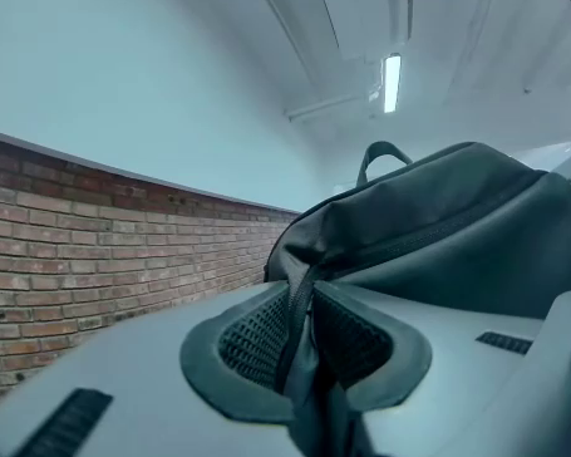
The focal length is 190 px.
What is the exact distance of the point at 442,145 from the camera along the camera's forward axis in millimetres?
2796

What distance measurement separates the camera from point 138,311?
79.3cm

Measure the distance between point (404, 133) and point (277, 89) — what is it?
2.702 m

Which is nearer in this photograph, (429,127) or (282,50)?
(282,50)

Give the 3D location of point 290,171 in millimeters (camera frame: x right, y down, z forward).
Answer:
(60, -726, 2338)

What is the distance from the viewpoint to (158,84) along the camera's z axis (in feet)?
2.422

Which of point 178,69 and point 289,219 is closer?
point 178,69

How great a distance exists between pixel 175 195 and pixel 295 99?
2.273 m

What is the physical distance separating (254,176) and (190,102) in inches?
30.93

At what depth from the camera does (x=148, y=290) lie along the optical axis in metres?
0.859

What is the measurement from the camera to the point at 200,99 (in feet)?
3.331

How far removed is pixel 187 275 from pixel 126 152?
74.3 cm

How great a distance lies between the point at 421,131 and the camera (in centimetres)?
290.7

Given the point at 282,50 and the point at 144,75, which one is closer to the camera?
the point at 144,75

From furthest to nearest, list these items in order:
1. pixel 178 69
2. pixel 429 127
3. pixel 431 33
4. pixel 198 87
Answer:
pixel 429 127 > pixel 431 33 > pixel 198 87 > pixel 178 69

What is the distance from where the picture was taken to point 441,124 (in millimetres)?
2702

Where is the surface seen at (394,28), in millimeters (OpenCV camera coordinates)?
(967, -1735, 936)

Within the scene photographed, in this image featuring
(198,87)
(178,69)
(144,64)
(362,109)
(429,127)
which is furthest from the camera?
(429,127)

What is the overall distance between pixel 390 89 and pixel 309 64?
1.138 m

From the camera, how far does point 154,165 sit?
0.797 m

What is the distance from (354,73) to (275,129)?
145.3 centimetres

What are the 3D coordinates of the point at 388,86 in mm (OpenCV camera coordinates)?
(1313, -1770, 1769)

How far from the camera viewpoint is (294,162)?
248.5cm
